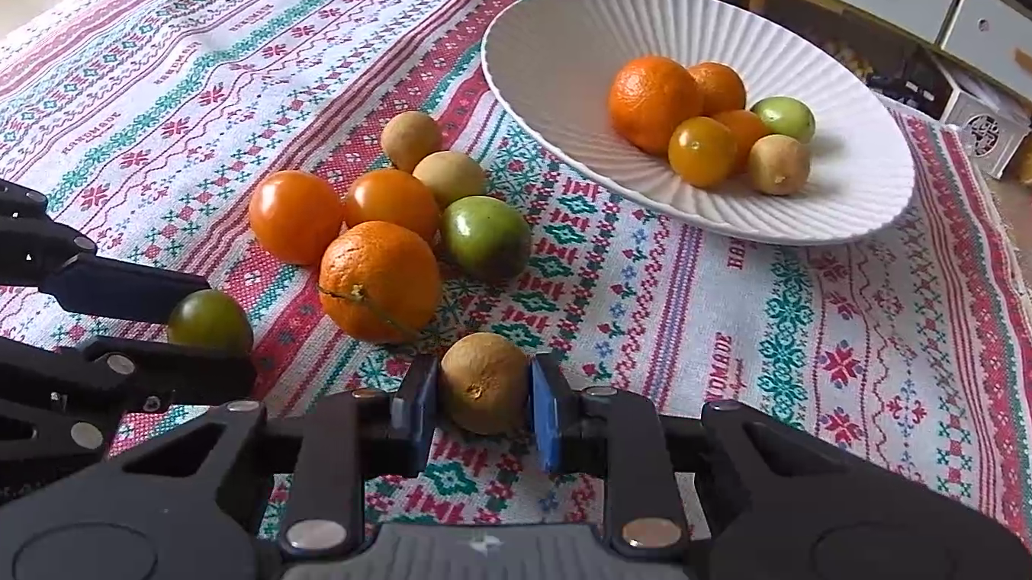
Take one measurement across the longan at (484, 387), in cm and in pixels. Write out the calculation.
True size ~ 2.6 cm
Edges: (484, 332), (484, 435)
Size in the image = 435 - 332 = 103 px
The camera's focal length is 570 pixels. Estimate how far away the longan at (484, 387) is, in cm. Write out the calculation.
Depth = focal length * true size / size in the image = 570 * 2.6 / 103 = 14.4 cm
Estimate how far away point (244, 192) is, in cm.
21.6
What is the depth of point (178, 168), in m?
0.227
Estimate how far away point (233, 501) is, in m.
0.066
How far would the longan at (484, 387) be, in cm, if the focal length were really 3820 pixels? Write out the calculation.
Depth = focal length * true size / size in the image = 3820 * 2.6 / 103 = 96.4 cm
